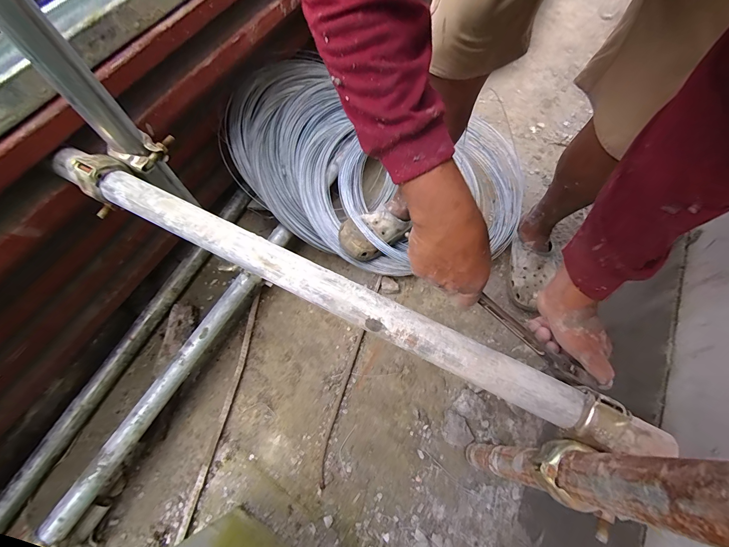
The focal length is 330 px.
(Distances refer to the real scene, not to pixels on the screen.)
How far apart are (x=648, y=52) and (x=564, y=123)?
2.725ft

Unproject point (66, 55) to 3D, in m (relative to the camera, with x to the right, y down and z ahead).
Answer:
(-0.345, -0.253, 0.376)

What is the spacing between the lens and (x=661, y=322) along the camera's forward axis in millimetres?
546

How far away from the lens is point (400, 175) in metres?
0.306

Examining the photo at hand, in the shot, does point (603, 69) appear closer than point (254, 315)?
Yes

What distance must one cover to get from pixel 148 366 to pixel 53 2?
2.376ft

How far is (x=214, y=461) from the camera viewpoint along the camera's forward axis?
0.716 metres

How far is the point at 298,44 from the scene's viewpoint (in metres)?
0.947

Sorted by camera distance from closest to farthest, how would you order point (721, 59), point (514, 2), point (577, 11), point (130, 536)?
point (721, 59) → point (514, 2) → point (130, 536) → point (577, 11)

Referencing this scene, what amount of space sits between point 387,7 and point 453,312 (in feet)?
2.316

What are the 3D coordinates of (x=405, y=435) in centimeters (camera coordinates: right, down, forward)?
(9.3, 36.5, 73.2)

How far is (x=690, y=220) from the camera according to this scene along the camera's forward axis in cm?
30.9

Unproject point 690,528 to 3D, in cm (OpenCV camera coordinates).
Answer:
(19.7, 15.4, 19.7)

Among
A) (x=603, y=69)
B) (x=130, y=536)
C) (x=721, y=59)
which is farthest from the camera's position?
(x=130, y=536)

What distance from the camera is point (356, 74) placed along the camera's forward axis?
0.275 m

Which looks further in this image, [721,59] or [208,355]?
[208,355]

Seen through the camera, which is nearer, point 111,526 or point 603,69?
point 603,69

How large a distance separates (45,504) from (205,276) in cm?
57.7

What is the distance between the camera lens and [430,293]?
87.5 cm

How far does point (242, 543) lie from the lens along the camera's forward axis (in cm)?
54.4

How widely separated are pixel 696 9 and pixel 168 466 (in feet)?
3.724

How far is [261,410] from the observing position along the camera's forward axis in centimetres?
76.0

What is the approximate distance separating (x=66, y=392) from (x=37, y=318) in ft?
0.681
